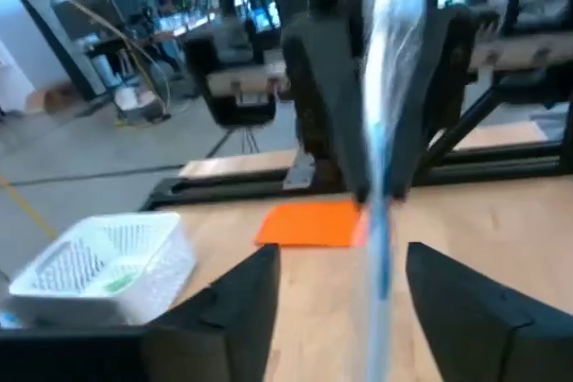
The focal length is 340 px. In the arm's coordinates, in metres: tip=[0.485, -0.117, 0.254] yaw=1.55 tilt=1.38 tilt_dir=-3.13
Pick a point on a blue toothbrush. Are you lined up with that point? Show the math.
Blue toothbrush: pixel (384, 159)
Where the gripper would land if lowered straight down: below the image
Error right in the image ≈ 0.018 m
Error up in the image ≈ 0.012 m
Image right, in the arm's axes = (cos(yaw), sin(yaw)) = (cos(1.55), sin(1.55)) = (0.021, 1.000)
Image up, in the arm's axes = (-sin(yaw), cos(yaw)) = (-1.000, 0.021)
Move = error right × image right + error up × image up = 0.018 × (0.021, 1.000) + 0.012 × (-1.000, 0.021) = (-0.012, 0.018) m
Target = tip + move = (0.485, -0.117) + (-0.012, 0.018) = (0.473, -0.099) m
Length of the move = √((-0.012)² + 0.018²) = 0.022 m
Lined up (within 0.02 m)? 0.022 ≥ 0.02, so no
